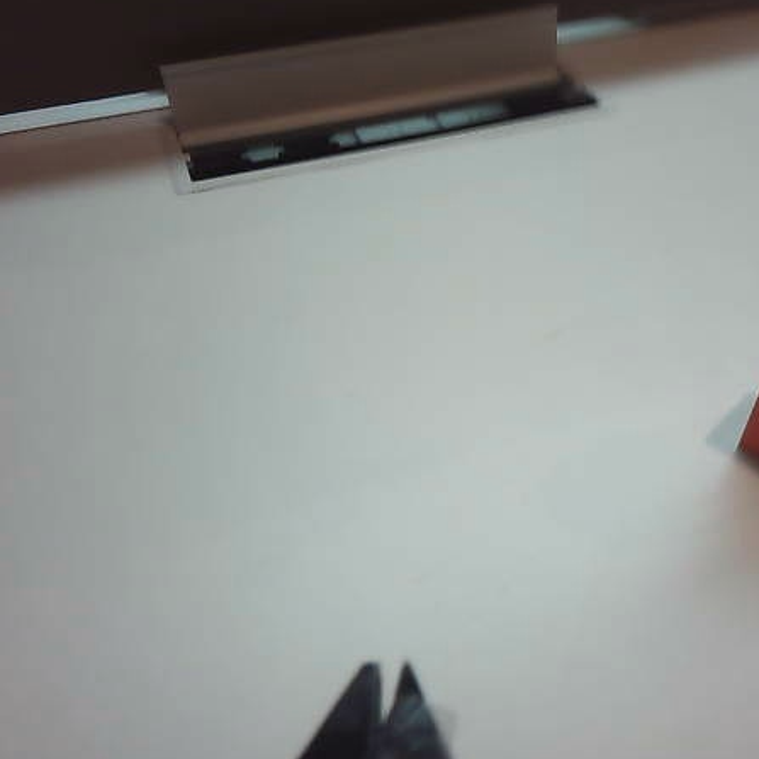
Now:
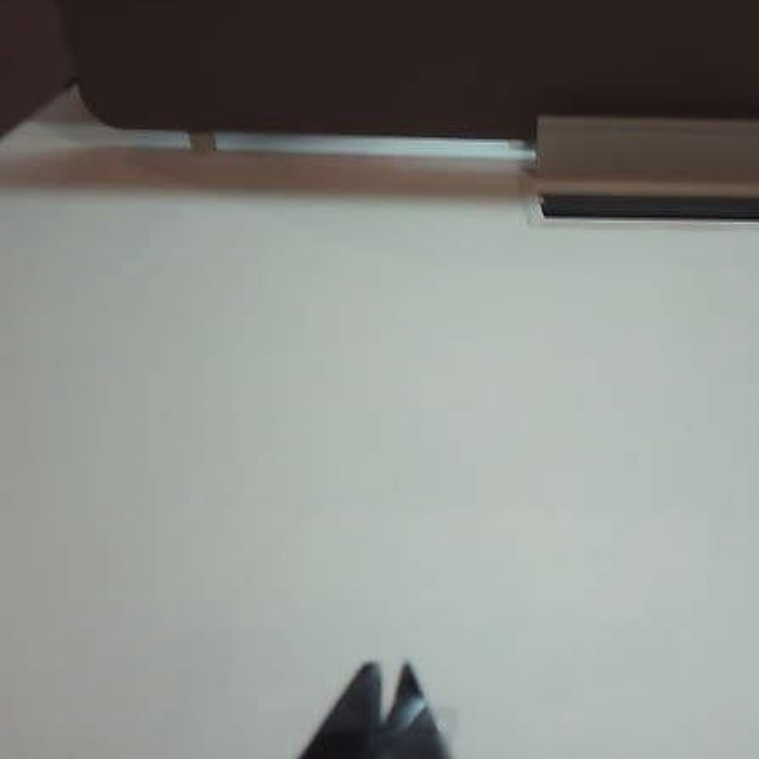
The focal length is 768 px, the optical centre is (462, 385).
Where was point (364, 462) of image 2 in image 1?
[33, 532]
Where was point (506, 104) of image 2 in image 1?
[121, 55]
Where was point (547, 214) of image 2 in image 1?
[194, 177]
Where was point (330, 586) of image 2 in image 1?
[18, 681]
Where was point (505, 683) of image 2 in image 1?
[202, 717]
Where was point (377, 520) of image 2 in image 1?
[56, 593]
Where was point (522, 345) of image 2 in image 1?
[185, 346]
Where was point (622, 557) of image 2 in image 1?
[300, 553]
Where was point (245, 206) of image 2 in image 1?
out of view
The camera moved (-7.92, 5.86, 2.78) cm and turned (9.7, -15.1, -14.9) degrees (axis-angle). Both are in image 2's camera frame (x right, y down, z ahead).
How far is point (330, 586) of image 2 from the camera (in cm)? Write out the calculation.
Match in image 1: (18, 681)
Lens distortion: small
Corrected for the turn = (18, 681) rotated by (-9.7, 15.1, 14.9) degrees = (165, 697)
Parallax in x = 165 - 330 = -165 px
Pixels from centre = 165 - 462 = -297 px
Depth = (focal length * move right - pixels from centre * move ahead) / parallax = (768 * (-7.92) - (-297) * 2.78) / (-165) = (-6082.56 - (-825.66)) / (-165) = -5256.9 / (-165) = 31.9 cm
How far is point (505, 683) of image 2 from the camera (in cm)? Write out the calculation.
Match in image 1: (202, 717)
Lens distortion: small
Corrected for the turn = (202, 717) rotated by (-9.7, 15.1, 14.9) degrees = (307, 798)
Parallax in x = 307 - 505 = -198 px
Pixels from centre = 307 - 462 = -155 px
Depth = (focal length * move right - pixels from centre * move ahead) / parallax = (768 * (-7.92) - (-155) * 2.78) / (-198) = (-6082.56 - (-430.9)) / (-198) = -5651.66 / (-198) = 28.5 cm
